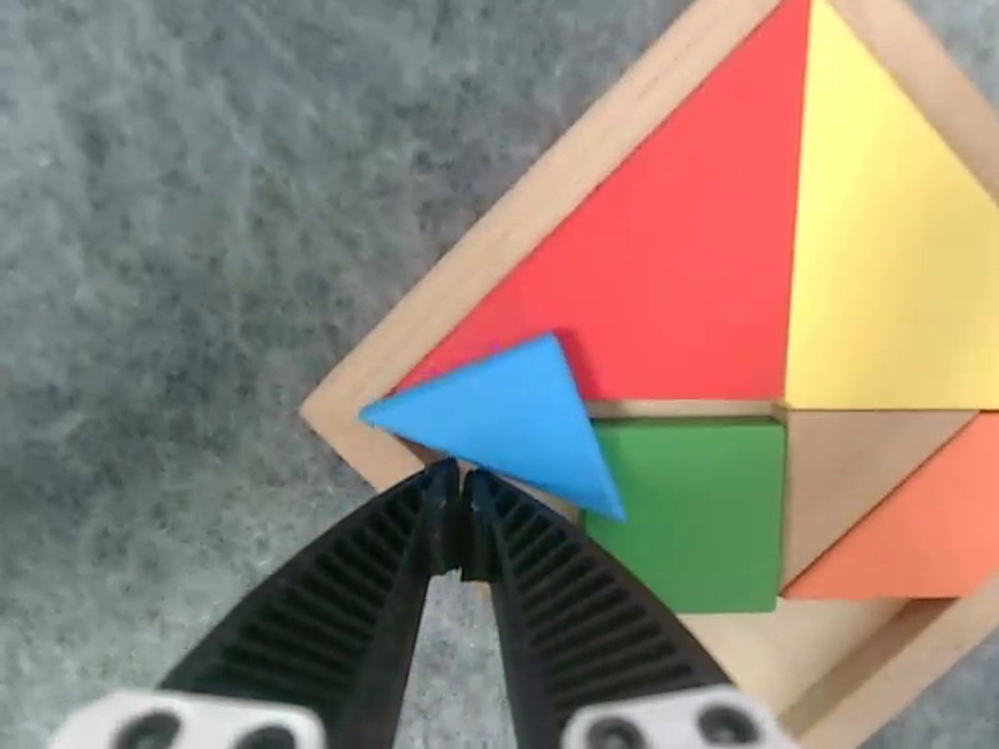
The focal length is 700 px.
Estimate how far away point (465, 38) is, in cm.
12.4
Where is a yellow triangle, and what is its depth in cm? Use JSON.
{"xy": [890, 264], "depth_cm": 12.1}
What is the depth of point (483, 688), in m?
0.142
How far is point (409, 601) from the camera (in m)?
0.104
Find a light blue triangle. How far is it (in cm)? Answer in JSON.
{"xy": [508, 417], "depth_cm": 12.4}
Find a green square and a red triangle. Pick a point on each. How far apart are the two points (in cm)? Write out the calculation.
Green square: at (687, 507), depth ≈ 12.7 cm
Red triangle: at (657, 264), depth ≈ 12.2 cm
Difference across the image ≈ 4.4 cm
Depth difference = 12.7 - 12.2 = 0.5 cm
Distance = √(difference across the image² + depth difference²) = √(4.4² + 0.5²) = 4.4 cm
